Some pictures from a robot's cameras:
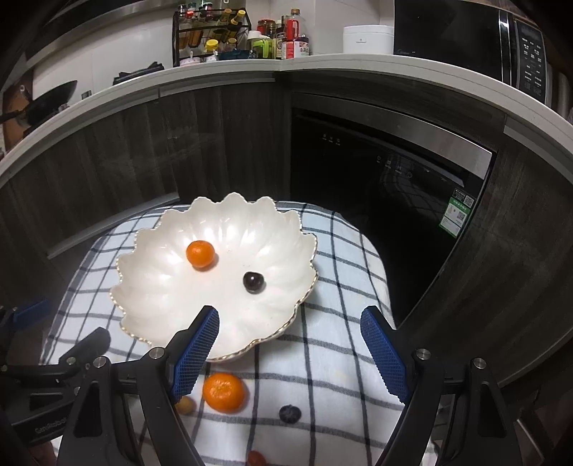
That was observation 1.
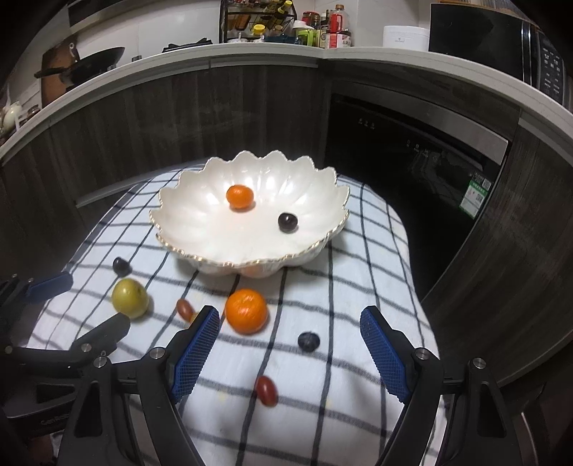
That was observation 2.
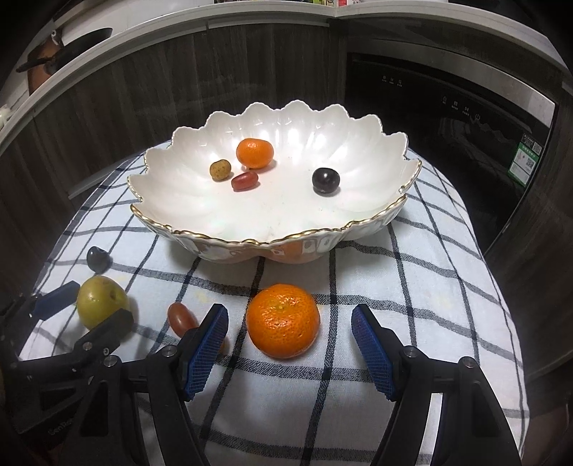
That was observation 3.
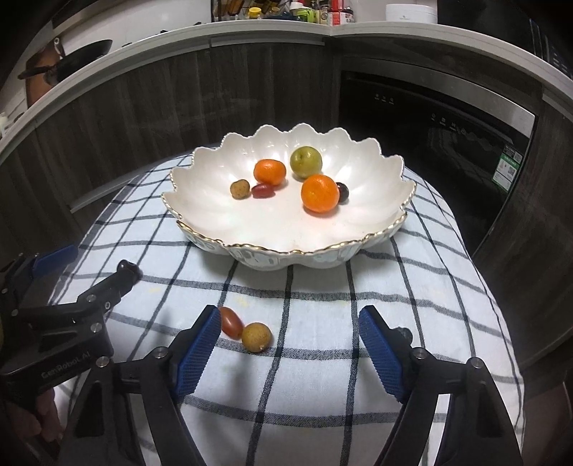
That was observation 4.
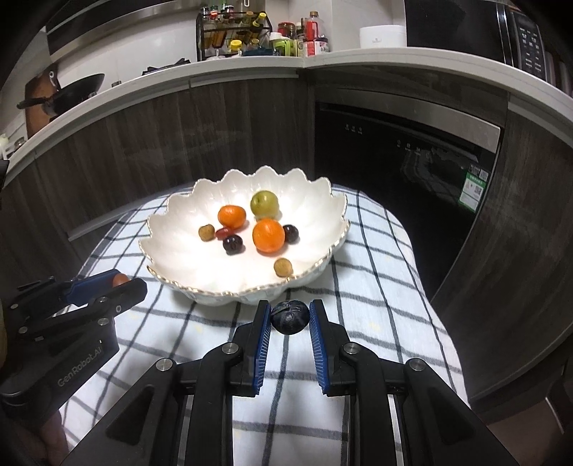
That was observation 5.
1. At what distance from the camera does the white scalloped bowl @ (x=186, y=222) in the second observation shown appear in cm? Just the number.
32.2
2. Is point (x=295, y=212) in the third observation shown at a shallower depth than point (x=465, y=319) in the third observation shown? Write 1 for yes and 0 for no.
0
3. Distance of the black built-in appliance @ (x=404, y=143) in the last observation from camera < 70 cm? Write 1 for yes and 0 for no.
1
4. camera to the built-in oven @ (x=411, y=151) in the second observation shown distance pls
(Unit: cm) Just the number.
42.6
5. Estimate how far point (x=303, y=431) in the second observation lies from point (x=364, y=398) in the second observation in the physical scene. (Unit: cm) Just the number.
6.5
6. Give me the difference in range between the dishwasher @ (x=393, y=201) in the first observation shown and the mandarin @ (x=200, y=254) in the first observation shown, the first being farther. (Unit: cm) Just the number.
13.3
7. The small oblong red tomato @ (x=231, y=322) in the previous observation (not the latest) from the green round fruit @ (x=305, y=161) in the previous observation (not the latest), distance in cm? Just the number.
22.9
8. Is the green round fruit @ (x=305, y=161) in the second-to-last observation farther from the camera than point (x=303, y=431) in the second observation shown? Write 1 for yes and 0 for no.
1
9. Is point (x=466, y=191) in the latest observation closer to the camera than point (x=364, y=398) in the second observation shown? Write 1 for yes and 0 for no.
0
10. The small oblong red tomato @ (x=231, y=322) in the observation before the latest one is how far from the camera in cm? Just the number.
16.3
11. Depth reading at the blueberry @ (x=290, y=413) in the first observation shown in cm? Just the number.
17.4
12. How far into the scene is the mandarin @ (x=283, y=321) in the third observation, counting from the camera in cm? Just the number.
11.4
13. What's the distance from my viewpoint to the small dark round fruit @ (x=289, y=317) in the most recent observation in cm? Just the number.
11.7
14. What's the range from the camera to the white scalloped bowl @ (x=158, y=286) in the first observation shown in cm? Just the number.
29.1
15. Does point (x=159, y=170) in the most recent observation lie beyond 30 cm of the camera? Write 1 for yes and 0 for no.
1
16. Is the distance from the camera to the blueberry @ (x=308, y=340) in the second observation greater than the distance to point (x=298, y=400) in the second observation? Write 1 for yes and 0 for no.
1
